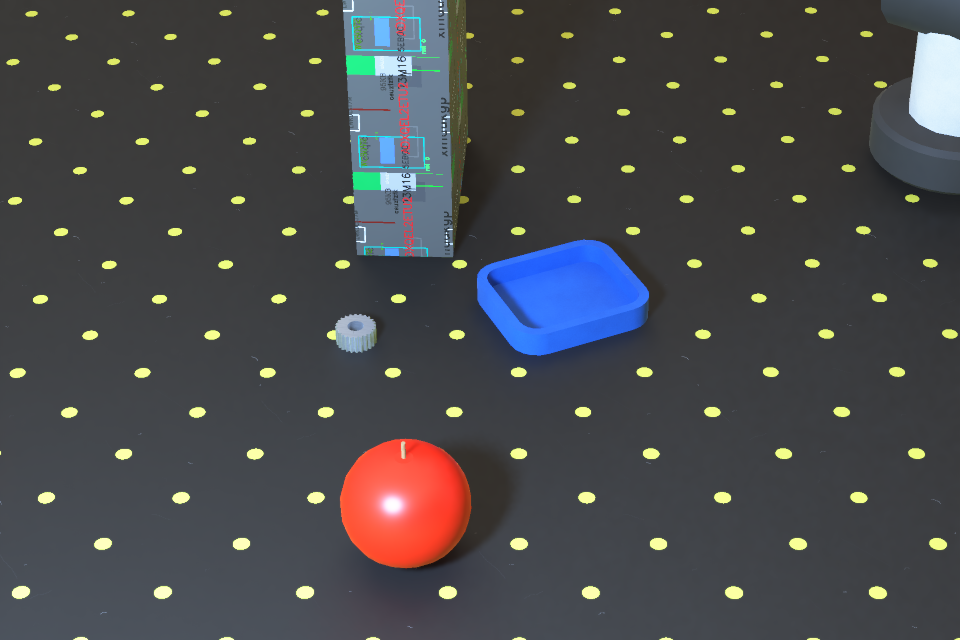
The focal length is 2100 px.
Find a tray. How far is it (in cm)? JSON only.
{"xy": [562, 297], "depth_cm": 137.3}
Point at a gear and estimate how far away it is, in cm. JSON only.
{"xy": [356, 333], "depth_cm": 132.9}
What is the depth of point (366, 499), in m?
1.14
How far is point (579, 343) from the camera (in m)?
1.34
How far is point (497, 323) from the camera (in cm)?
135.0
